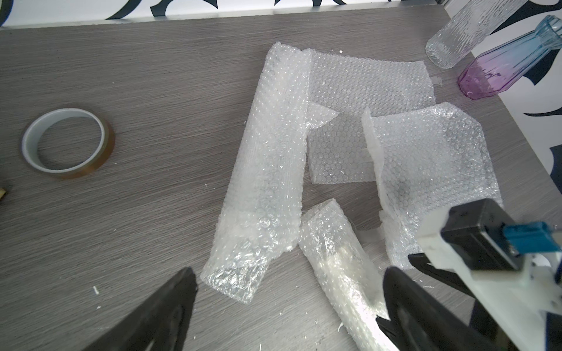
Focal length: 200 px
Query: To push the brown tape roll at <98, 156> toward the gripper, which side of it should your hand go on, left or right, as seen from the camera?
Result: left
Query: Which half of the picture would contain the brown tape roll at <98, 156>, left or right, after a flip that keeps the left and right edges where they are?
Result: left
